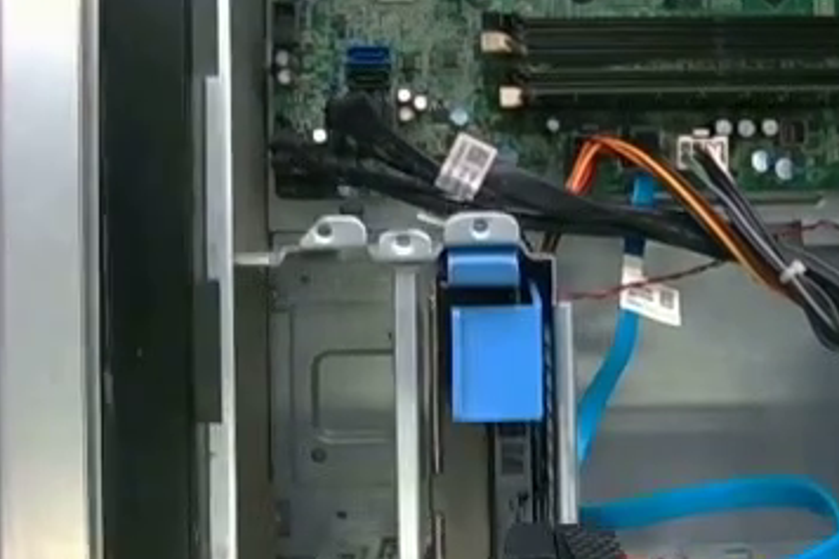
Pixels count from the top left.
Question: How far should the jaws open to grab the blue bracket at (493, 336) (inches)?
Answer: Looks like 0.9 inches.

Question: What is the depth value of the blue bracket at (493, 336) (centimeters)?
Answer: Around 21.7 centimeters.

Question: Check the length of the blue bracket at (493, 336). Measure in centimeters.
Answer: Around 4.0 centimeters long.

